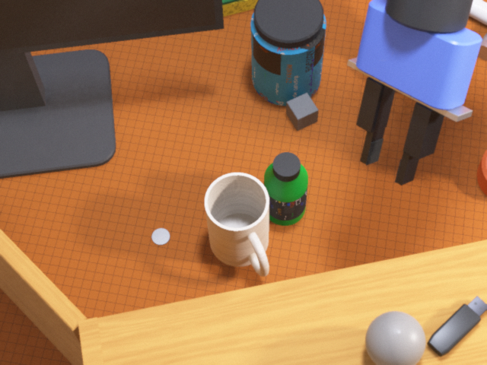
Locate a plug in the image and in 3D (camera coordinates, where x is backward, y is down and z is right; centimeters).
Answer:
(456, 327), at (-68.0, 10.6, 15.6)

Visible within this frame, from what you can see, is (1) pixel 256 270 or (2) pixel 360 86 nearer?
(1) pixel 256 270

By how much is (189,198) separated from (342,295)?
431 mm

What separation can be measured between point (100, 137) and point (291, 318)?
0.511m

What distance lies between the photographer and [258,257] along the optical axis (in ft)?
3.223

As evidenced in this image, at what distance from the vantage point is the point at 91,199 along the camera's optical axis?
1107 mm

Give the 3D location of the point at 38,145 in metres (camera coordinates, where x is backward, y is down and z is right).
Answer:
(-1.130, -0.045, -0.250)

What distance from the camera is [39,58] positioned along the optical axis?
1189 millimetres

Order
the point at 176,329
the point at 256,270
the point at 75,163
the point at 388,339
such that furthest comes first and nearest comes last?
1. the point at 75,163
2. the point at 256,270
3. the point at 176,329
4. the point at 388,339

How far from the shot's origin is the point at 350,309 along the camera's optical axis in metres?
0.698

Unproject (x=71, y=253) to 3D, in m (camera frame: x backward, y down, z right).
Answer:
(-1.076, 0.083, -0.199)

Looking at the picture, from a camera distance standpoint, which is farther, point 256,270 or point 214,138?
point 214,138

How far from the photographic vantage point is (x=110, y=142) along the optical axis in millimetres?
1130

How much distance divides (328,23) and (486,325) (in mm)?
617

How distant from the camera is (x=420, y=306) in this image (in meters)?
0.698

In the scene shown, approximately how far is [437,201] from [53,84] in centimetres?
49.7

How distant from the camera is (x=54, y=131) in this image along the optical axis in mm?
1139

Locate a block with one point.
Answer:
(302, 112)

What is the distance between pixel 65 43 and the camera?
1.033 m
